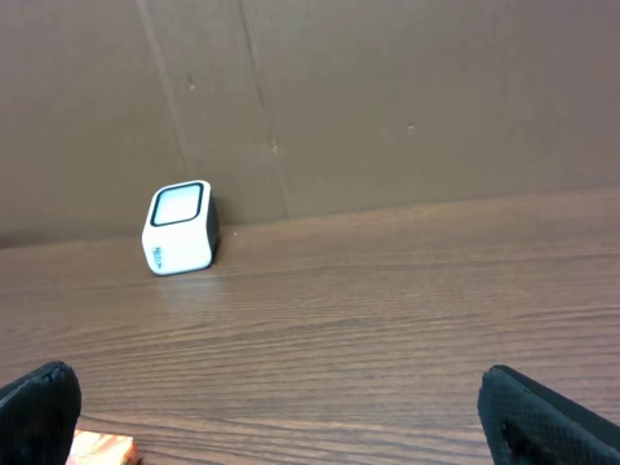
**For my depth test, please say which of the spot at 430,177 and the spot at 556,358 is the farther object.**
the spot at 430,177

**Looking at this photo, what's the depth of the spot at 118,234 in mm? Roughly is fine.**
Maybe 737 mm.

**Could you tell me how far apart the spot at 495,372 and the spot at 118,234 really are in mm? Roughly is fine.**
roughly 752 mm

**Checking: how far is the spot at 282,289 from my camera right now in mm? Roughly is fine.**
That's 475 mm.

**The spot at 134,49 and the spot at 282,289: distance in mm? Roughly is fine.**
Looks like 408 mm.

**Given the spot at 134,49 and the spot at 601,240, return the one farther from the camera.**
That's the spot at 134,49.

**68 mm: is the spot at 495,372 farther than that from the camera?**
Yes

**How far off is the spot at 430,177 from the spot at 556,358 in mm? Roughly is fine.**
About 323 mm apart.

